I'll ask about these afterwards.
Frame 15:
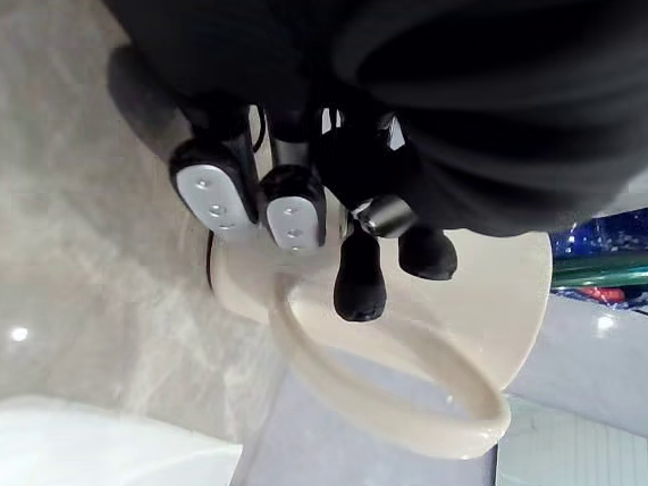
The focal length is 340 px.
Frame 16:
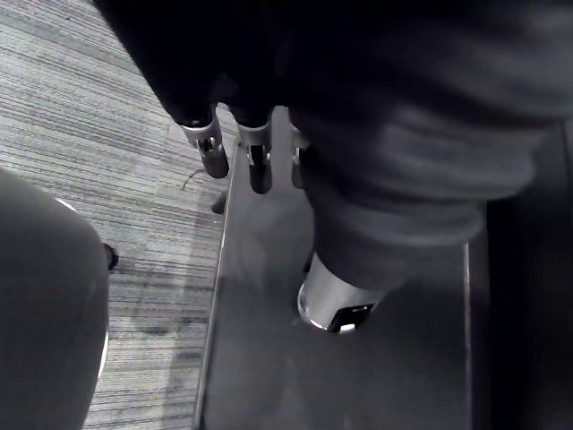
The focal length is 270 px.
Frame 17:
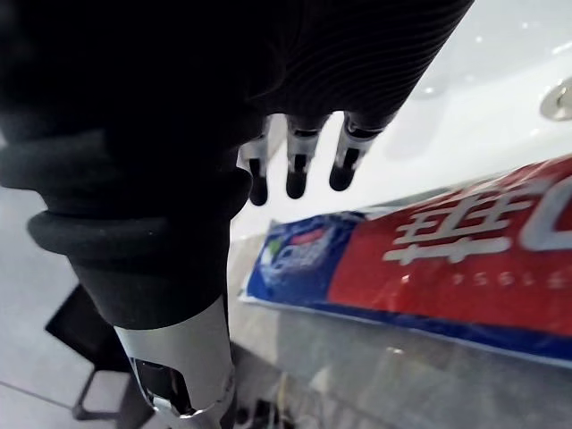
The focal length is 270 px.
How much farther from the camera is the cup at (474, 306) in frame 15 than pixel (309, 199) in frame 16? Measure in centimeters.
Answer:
4.4 cm.
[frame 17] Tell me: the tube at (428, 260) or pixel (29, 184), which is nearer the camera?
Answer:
Pixel (29, 184).
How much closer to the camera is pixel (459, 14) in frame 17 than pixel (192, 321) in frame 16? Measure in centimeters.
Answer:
50.0 cm.
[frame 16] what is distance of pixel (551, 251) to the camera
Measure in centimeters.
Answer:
9.0 cm.
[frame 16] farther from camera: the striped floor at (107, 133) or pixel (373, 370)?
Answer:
The striped floor at (107, 133).
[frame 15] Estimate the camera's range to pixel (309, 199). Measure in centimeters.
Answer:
8.7 cm.
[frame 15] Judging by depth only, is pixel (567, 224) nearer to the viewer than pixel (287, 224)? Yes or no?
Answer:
Yes.
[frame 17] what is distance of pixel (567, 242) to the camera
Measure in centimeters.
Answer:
6.1 cm.
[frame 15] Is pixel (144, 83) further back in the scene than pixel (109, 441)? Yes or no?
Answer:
No.
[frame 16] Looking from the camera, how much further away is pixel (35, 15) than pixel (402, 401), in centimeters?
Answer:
36.8 cm.
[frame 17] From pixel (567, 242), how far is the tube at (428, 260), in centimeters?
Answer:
3.1 cm.
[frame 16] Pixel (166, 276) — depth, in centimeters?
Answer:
54.5 cm.
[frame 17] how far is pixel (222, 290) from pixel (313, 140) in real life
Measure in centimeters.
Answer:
9.6 cm.
